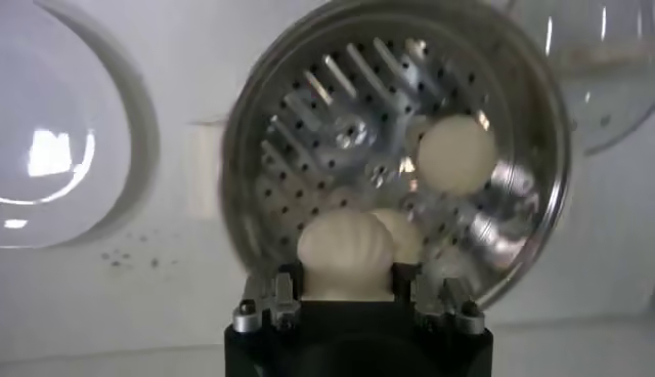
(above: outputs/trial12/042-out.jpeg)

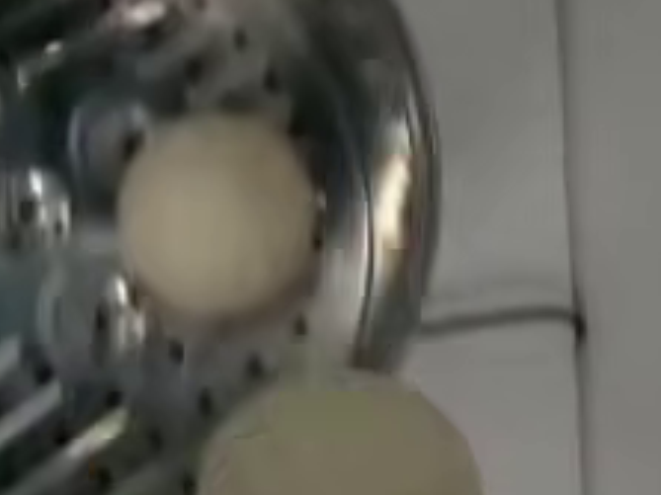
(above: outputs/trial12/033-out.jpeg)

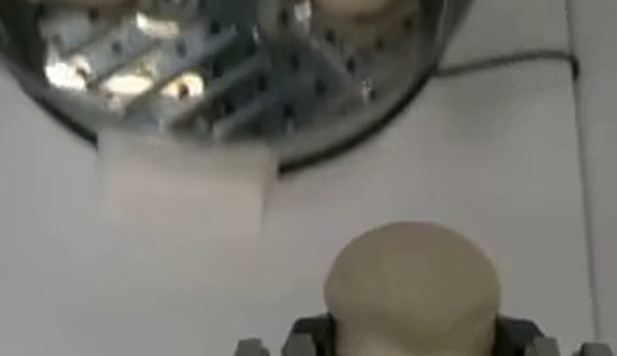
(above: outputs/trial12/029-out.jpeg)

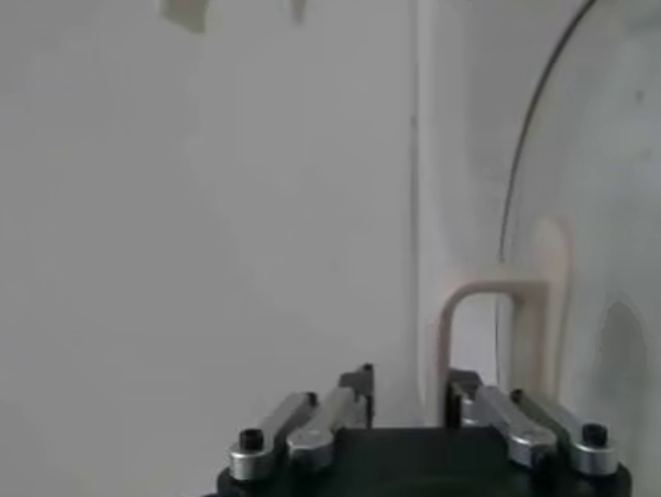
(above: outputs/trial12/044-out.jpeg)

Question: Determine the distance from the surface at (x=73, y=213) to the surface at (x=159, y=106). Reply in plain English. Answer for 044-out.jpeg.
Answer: roughly 153 mm

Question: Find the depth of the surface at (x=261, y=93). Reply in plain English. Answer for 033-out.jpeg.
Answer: Roughly 422 mm from the viewpoint.

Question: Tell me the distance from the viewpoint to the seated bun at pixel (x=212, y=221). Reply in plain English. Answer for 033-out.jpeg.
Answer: That's 359 mm.

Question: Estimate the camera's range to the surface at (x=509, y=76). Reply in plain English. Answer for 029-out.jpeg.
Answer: The camera is 523 mm from the surface at (x=509, y=76).

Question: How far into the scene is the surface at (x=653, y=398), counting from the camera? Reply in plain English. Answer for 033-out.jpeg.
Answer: Depth: 582 mm.

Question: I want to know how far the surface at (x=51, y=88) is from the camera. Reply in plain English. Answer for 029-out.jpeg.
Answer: I'd estimate 290 mm.

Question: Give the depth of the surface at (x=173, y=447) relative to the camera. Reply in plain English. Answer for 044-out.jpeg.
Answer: 658 mm.

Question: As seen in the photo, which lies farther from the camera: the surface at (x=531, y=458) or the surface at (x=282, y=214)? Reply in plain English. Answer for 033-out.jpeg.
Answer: I'd go with the surface at (x=531, y=458).

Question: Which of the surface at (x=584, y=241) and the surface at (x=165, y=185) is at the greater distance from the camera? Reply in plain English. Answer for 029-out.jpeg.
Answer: The farther one is the surface at (x=584, y=241).

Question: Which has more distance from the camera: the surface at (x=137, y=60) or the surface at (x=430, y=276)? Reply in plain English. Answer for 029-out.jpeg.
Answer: The surface at (x=137, y=60) is the more distant one.

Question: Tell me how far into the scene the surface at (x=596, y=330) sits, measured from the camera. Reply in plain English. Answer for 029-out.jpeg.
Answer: Looks like 469 mm.

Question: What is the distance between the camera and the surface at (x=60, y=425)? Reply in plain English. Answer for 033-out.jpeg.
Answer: I'd say 368 mm.

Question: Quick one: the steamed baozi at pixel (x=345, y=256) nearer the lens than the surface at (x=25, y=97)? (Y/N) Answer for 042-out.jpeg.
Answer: Y.

